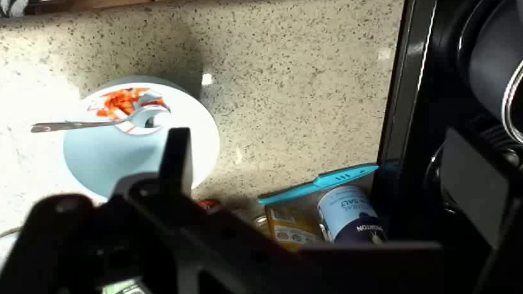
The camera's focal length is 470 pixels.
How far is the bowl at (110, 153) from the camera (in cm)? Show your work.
Physical span ~ 17.9 cm
Edges: (62, 146), (215, 124)
Span in pixels = sqrt((215 - 62)**2 + (146 - 124)**2) = 155 px
Distance from the camera = focal length * physical span / span in pixels = 470 * 17.9 / 155 = 54.3 cm
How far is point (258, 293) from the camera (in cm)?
7.7
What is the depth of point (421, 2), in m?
0.561
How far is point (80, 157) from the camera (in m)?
0.559
